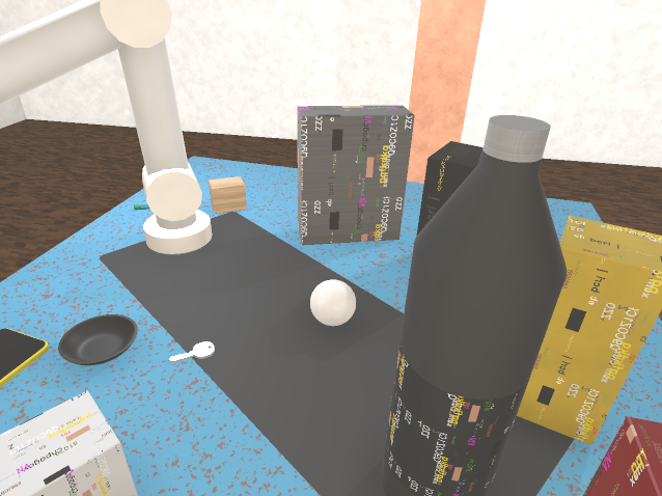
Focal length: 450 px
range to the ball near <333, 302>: 52.8 centimetres.
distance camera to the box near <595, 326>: 37.3 centimetres.
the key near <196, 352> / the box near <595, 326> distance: 39.9 centimetres.
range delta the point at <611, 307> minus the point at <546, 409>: -7.3 centimetres.
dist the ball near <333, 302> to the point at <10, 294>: 43.3 centimetres.
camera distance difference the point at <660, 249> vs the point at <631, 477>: 18.2 centimetres.
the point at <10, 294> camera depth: 59.8 centimetres.
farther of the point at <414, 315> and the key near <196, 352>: The key near <196, 352>.
